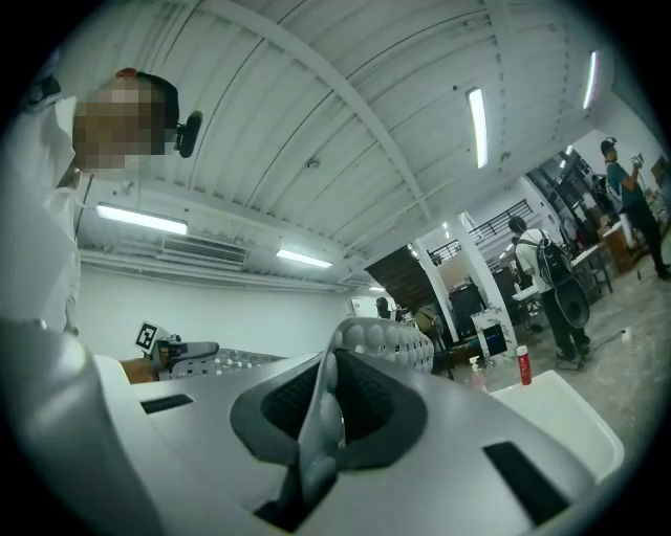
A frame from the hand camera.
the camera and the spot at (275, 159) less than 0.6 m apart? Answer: no
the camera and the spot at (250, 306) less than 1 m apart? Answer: no
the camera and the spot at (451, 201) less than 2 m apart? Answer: no
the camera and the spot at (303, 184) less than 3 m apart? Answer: yes
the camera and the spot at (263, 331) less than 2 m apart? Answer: no
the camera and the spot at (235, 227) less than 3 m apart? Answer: yes
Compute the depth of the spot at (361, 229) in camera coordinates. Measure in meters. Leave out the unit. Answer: 2.88
